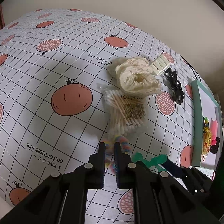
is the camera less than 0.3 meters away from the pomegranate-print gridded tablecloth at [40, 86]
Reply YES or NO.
YES
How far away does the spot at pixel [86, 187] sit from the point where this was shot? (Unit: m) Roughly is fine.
0.06 meters
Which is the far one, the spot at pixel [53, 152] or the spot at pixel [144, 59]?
the spot at pixel [144, 59]
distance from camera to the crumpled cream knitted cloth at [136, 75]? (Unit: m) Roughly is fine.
0.17 meters
